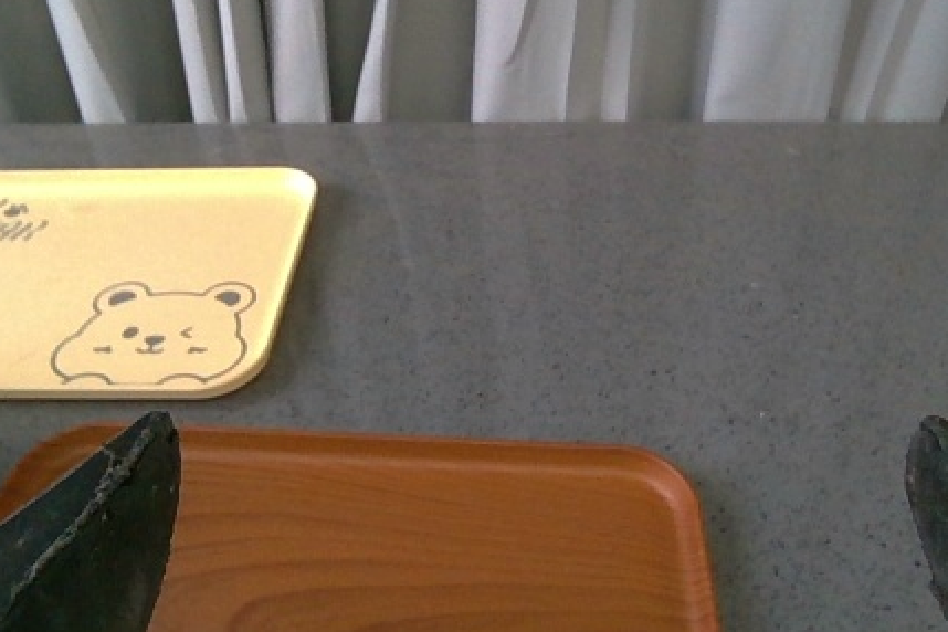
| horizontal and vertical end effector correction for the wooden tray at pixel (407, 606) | left by 1.3 inches, down by 9.0 inches |
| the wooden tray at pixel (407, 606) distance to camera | 13.6 inches |
